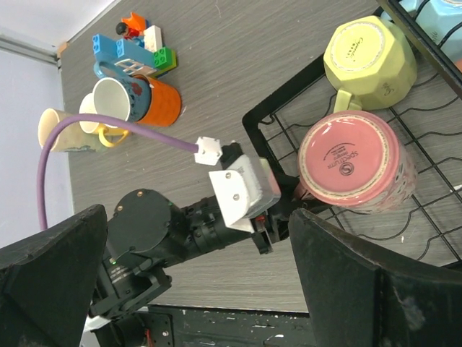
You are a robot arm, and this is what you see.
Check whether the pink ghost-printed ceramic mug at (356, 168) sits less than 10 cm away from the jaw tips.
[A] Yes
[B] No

B

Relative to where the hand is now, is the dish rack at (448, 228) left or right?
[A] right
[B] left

A

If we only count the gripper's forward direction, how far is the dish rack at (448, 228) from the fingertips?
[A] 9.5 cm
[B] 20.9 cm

A

